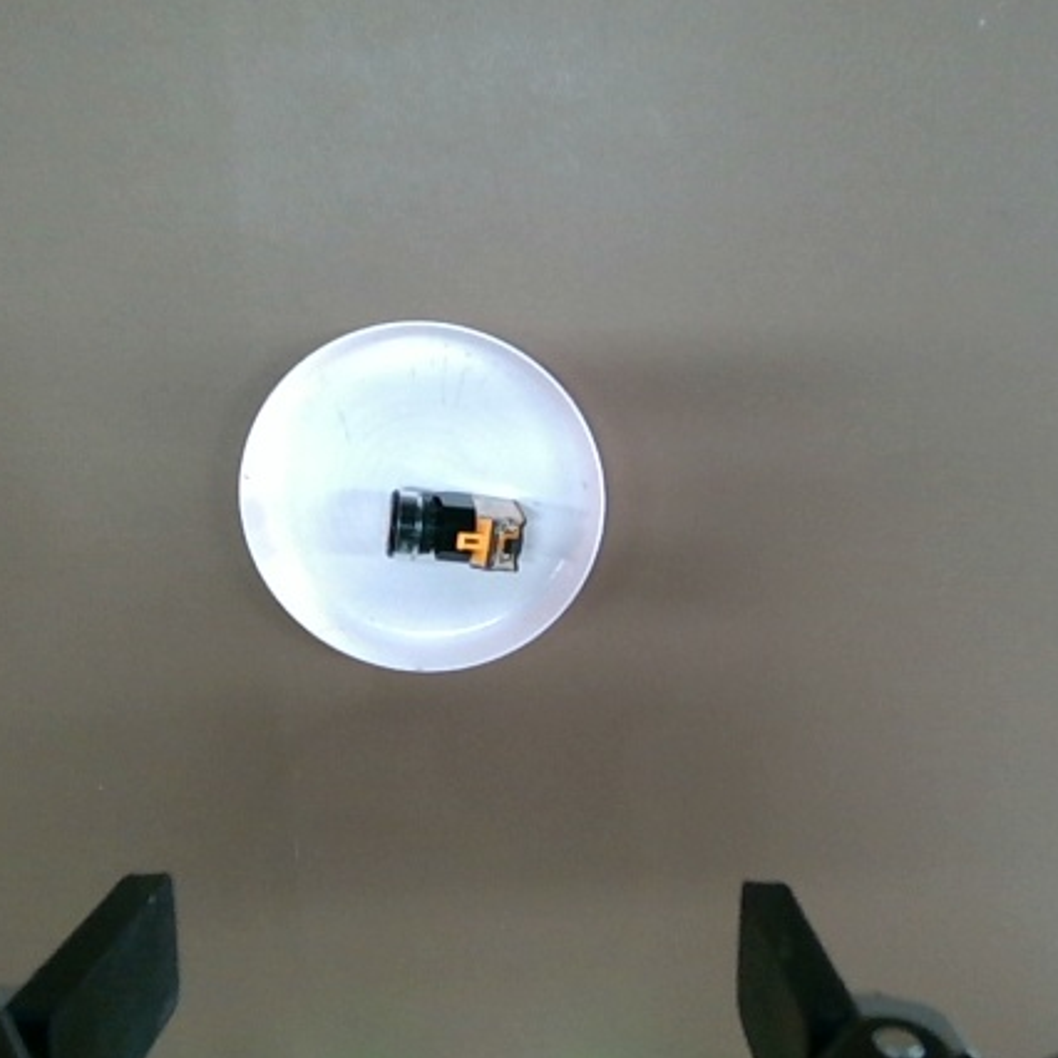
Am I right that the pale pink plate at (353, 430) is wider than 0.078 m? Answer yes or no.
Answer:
Yes
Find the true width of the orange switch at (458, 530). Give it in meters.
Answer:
Just about 0.035 m.
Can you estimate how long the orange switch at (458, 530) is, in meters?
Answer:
0.067 m end to end.
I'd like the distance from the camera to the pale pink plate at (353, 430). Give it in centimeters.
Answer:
Estimated at 48.9 cm.
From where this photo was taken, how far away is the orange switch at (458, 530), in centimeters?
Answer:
It's about 47.2 cm away.
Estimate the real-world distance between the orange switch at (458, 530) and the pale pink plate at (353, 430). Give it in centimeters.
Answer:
Roughly 7.6 cm in a straight line.
